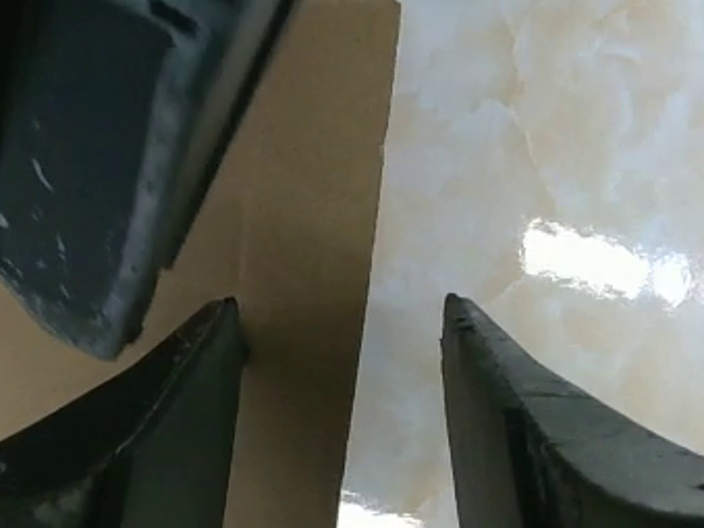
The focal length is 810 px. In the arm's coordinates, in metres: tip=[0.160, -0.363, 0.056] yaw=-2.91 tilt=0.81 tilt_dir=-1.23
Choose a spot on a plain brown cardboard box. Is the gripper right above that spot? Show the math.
Plain brown cardboard box: pixel (283, 233)
Where the gripper would land: (340, 315)
Error right in the image ≈ -0.011 m
Error up in the image ≈ 0.015 m
Image right, in the arm's axes = (cos(yaw), sin(yaw)) = (cos(-2.91), sin(-2.91)) = (-0.973, -0.230)
Image up, in the arm's axes = (-sin(yaw), cos(yaw)) = (0.230, -0.973)
Move = error right × image right + error up × image up = -0.011 × (-0.973, -0.230) + 0.015 × (0.230, -0.973) = (0.014, -0.012) m
Goal = tip + move = (0.160, -0.363) + (0.014, -0.012) = (0.174, -0.375) m
Distance to move = √(0.014² + (-0.012)²) = 0.018 m
Lined up (within 0.02 m)? 0.018 < 0.02, so yes
